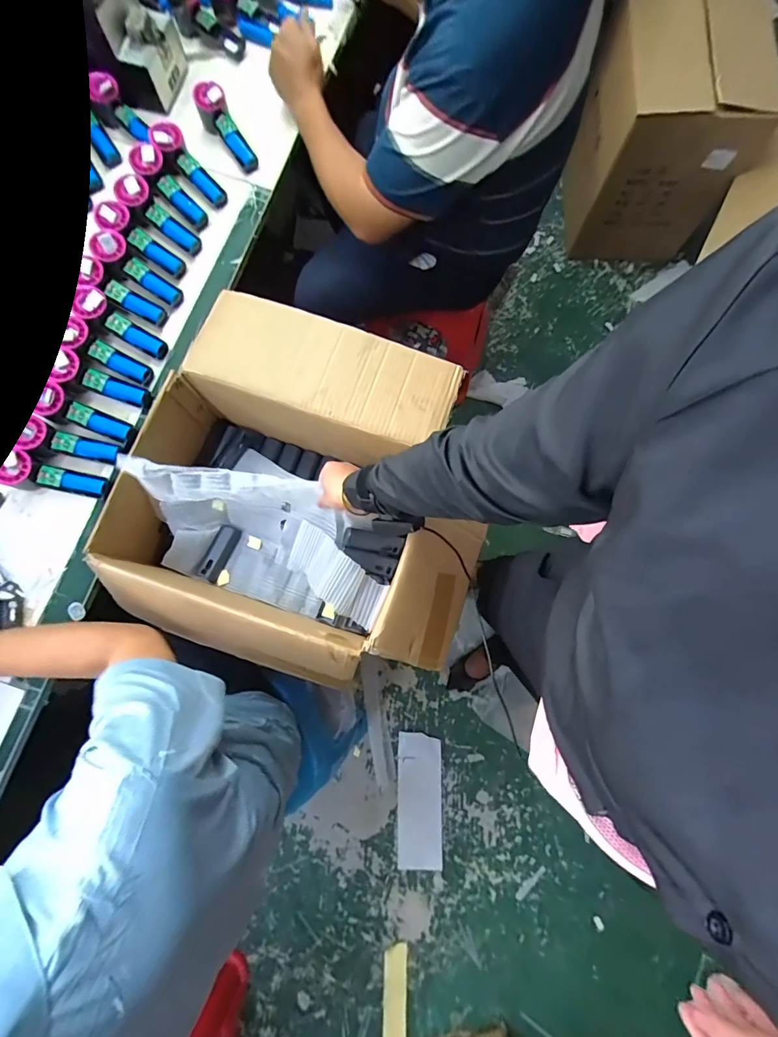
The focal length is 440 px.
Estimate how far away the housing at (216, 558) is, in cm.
77.7
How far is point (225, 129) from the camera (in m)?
0.79
